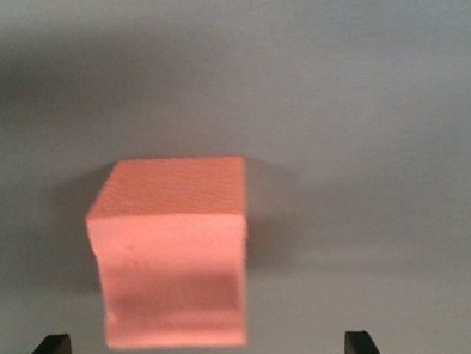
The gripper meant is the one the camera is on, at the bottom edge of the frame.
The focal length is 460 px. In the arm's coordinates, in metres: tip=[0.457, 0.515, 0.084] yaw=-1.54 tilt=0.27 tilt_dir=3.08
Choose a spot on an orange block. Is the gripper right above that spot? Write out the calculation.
Orange block: at (166, 219)
Spot straight below the gripper: (212, 308)
Gap right in the picture ≈ -0.016 m
Gap up in the picture ≈ 0.038 m
Picture right, in the arm's axes = (cos(yaw), sin(yaw)) = (cos(-1.54), sin(-1.54)) = (0.031, -1.000)
Picture up, in the arm's axes = (-sin(yaw), cos(yaw)) = (1.000, 0.031)
Move = gap right × picture right + gap up × picture up = -0.016 × (0.031, -1.000) + 0.038 × (1.000, 0.031) = (0.038, 0.017) m
Goal = tip + move = (0.457, 0.515) + (0.038, 0.017) = (0.495, 0.532) m
Distance to move = √(0.038² + 0.017²) = 0.042 m
Lined up (within 0.02 m)? 0.042 ≥ 0.02, so no
